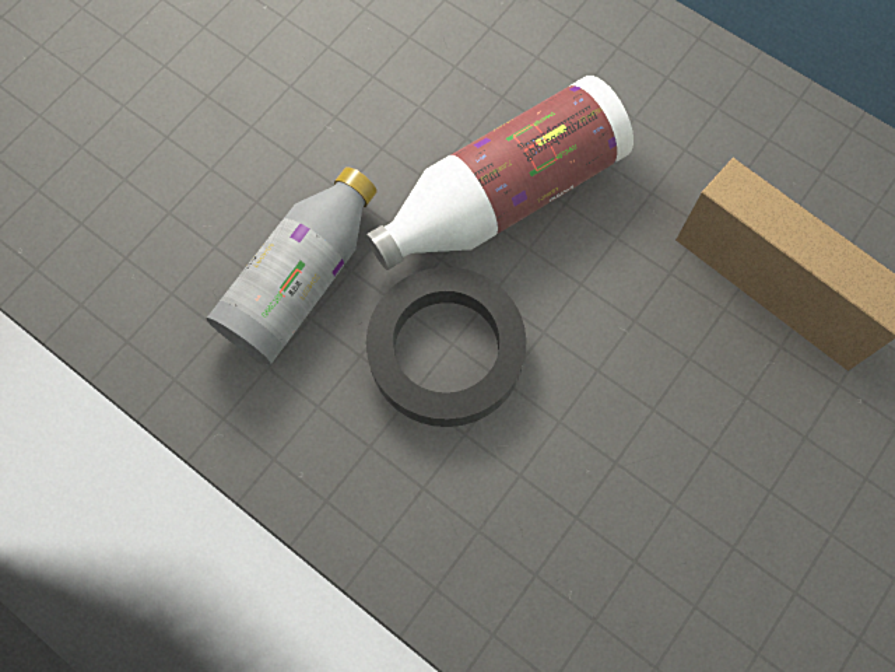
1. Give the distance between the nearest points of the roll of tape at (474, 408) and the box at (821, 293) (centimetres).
Approximately 14 centimeters
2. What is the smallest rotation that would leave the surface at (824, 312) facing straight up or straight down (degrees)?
Approximately 90°
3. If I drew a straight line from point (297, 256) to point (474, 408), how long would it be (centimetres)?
Approximately 16 centimeters
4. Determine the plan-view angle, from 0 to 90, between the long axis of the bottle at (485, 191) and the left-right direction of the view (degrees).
Approximately 33°
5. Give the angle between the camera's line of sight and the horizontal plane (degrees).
Approximately 71°
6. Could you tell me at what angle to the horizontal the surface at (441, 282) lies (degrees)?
Approximately 0°
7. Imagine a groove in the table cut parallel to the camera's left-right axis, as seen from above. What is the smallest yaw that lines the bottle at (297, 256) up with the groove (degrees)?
Approximately 57°
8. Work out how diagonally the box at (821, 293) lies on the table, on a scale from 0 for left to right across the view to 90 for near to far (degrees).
Approximately 42°
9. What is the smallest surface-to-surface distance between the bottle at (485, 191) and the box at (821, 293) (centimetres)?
Approximately 7 centimeters
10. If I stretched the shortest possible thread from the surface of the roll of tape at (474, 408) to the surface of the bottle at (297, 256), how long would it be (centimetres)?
Approximately 4 centimeters
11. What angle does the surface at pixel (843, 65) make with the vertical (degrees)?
Approximately 0°
